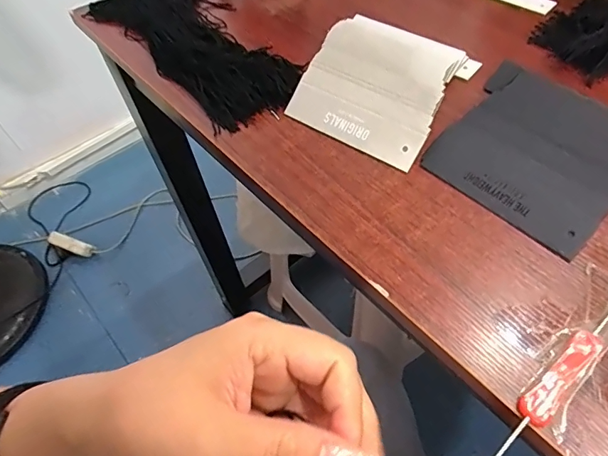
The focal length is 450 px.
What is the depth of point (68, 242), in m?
1.137
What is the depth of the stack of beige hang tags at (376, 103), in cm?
40.2
